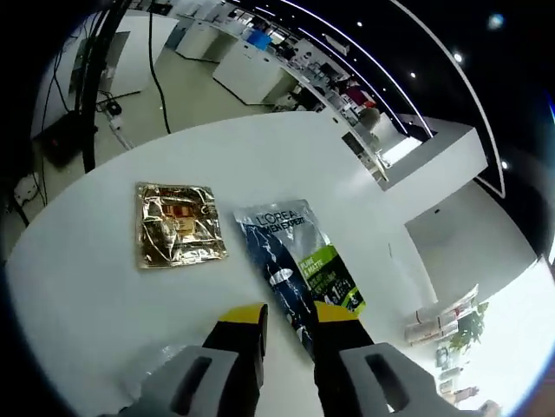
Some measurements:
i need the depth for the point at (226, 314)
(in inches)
The depth of the point at (226, 314) is 3.4in.
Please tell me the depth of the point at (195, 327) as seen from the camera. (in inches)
The point at (195, 327) sits 3.3in from the camera.
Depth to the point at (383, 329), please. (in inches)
In this image, the depth of the point at (383, 329) is roughly 8.6in.
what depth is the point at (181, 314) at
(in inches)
Seen from the camera, the point at (181, 314) lies at a depth of 3.3in.
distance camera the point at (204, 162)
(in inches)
As far as I can tell, the point at (204, 162) is 6.1in from the camera.
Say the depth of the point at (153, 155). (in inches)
Seen from the camera, the point at (153, 155) lies at a depth of 4.6in.
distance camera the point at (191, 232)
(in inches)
Looking through the camera, the point at (191, 232) is about 4.5in away.
